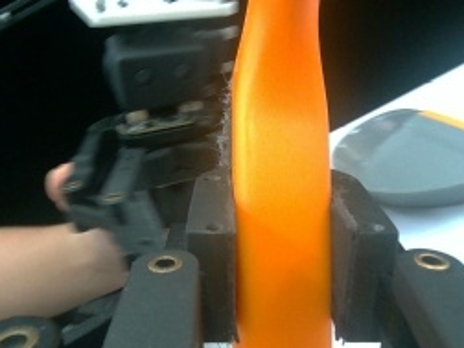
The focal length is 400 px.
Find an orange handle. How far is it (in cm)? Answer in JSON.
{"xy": [278, 104], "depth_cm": 7.7}
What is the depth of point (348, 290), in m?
0.078
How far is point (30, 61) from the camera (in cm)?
90.8
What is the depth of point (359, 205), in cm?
8.4
